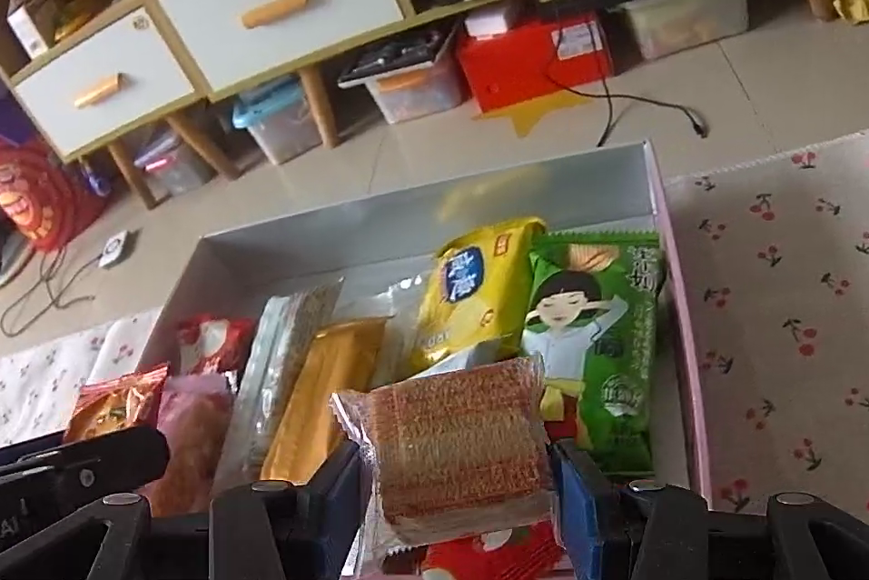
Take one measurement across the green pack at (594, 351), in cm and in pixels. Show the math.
True size: about 4.6 cm
Opposite edges: (522, 348), (653, 355)
Size in the image = sqrt((653 - 522)^2 + (355 - 348)^2) = 131 px
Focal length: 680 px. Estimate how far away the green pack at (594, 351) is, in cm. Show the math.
Depth = focal length * true size / size in the image = 680 * 4.6 / 131 = 23.9 cm
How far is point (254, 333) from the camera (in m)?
0.32
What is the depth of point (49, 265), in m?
1.34
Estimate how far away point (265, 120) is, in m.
1.15
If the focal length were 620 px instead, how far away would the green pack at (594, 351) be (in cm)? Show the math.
Depth = focal length * true size / size in the image = 620 * 4.6 / 131 = 21.8 cm
